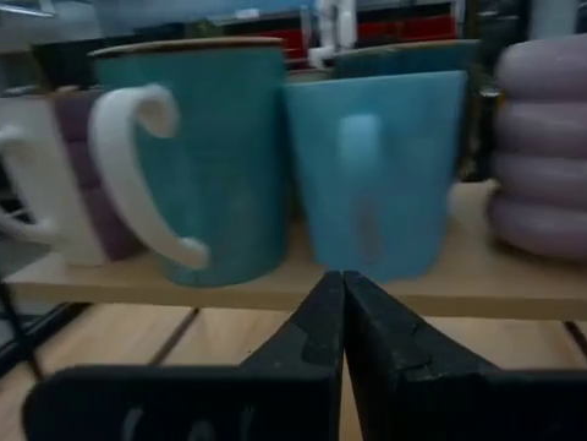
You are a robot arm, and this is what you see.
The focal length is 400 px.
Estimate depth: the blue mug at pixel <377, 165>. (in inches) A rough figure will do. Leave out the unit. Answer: 7
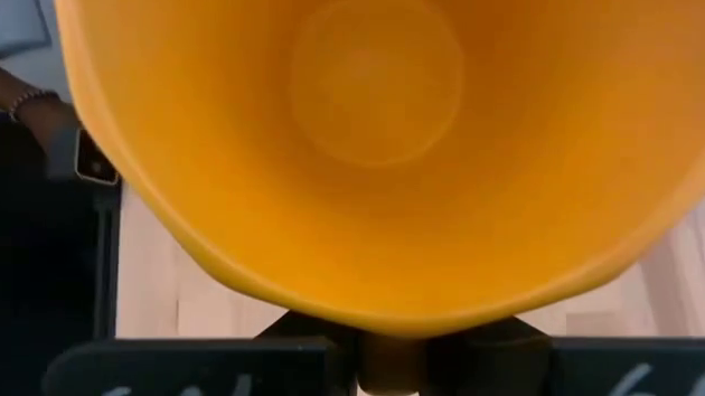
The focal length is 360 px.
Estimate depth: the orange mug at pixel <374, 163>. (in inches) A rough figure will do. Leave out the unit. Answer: 5
